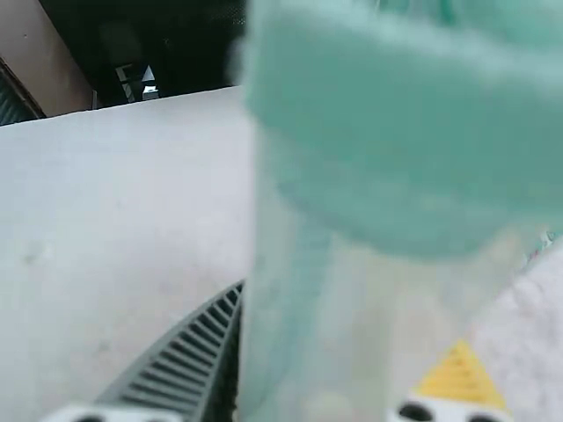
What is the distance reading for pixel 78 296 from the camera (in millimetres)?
277

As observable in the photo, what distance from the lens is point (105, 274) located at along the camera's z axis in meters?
0.289

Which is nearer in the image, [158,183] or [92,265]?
[92,265]

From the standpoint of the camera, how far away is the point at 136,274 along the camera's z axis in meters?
0.286

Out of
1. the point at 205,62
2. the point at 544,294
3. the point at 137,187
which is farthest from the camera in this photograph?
the point at 205,62

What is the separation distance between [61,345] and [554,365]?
0.958 ft

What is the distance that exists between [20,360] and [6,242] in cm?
11.4

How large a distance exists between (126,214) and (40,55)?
947mm

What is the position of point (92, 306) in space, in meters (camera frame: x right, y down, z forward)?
(-0.128, 0.064, 0.270)

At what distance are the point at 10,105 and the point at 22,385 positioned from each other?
880 mm

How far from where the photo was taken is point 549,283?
0.835ft

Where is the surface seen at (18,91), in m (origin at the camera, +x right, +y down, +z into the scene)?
(-0.592, -0.269, 0.893)

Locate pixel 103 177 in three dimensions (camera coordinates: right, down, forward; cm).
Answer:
(-16.4, -3.2, 36.6)

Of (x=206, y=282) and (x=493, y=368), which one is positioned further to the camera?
(x=206, y=282)

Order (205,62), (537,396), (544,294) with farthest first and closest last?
1. (205,62)
2. (544,294)
3. (537,396)

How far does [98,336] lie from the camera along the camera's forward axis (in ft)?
0.835

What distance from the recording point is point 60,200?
348mm

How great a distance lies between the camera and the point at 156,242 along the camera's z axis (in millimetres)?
306

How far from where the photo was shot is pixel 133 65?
1.493 metres

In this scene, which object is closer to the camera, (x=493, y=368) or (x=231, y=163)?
(x=493, y=368)

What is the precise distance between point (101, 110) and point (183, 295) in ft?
0.916

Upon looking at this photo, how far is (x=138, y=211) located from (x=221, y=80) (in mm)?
367

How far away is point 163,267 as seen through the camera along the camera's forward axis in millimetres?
288
